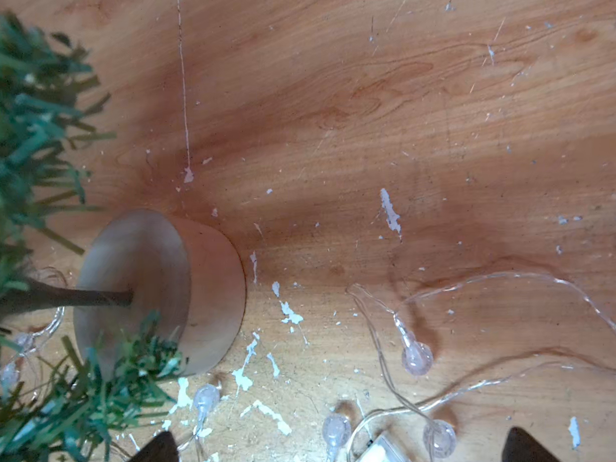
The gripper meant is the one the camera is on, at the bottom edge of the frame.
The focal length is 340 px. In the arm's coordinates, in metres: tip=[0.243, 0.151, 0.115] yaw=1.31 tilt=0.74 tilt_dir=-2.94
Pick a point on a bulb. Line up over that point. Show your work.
Bulb: pixel (445, 437)
Spot straight below the gripper: (413, 387)
Gap right in the picture ~ 0.017 m
Gap up in the picture ~ -0.024 m
Picture right, in the arm's axes = (cos(yaw), sin(yaw)) = (cos(1.31), sin(1.31)) = (0.258, 0.966)
Picture up, in the arm's axes = (-sin(yaw), cos(yaw)) = (-0.966, 0.258)
Move = gap right * picture right + gap up * picture up = 0.017 * (0.258, 0.966) + (-0.024) * (-0.966, 0.258) = (0.028, 0.010) m
New position = tip + move = (0.243, 0.151) + (0.028, 0.010) = (0.271, 0.161) m
Length of the move = sqrt(0.028**2 + 0.010**2) = 0.030 m
Already lined up (within 0.02 m)? 0.030 >= 0.02, so no
